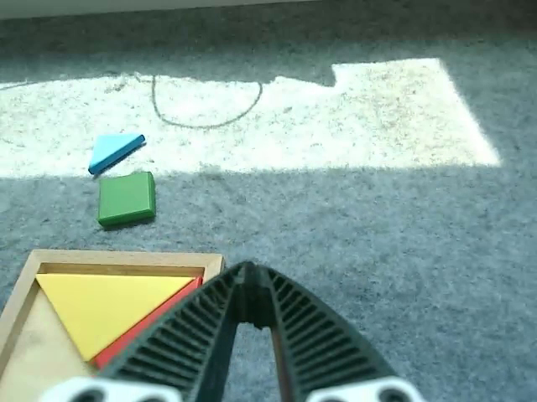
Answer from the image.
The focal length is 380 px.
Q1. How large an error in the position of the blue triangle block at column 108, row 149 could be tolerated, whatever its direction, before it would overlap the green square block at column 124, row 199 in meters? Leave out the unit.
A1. 0.015

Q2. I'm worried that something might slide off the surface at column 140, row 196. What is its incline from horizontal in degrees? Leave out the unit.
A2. 0

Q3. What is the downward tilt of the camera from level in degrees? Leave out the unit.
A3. 54

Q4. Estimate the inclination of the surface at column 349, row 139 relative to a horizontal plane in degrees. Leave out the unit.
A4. 0

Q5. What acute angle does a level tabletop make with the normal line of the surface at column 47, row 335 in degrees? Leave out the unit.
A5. 89

